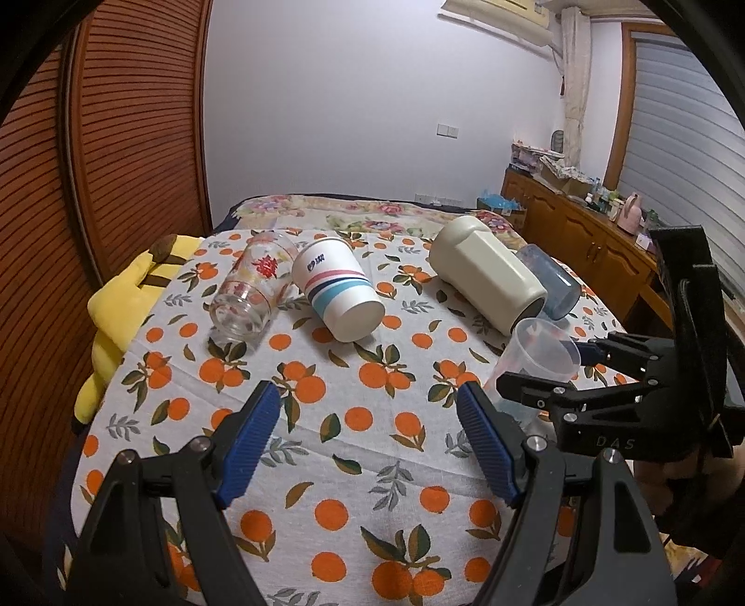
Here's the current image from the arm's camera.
> To find the striped paper cup in the image after spotting the yellow plush toy, should I look right or left?
Right
> With +z pointing forward from the camera, does the striped paper cup have the greater z coordinate compared with the yellow plush toy?
No
> A robot ignoring depth compares the image sizes of the yellow plush toy and the striped paper cup. Would it underestimate or overestimate the true size of the yellow plush toy relative to the striped paper cup?
Underestimate
> Which side of the yellow plush toy, left or right from the camera's view, is nearer to the striped paper cup for a hand to reach in?
Right
> Which side of the photo is the wooden sideboard seen at 581,223 on, left or right?
Right
